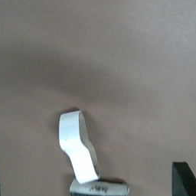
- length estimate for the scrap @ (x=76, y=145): 6.5cm
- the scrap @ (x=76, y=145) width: 2.5cm
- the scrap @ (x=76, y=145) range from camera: 25.1cm
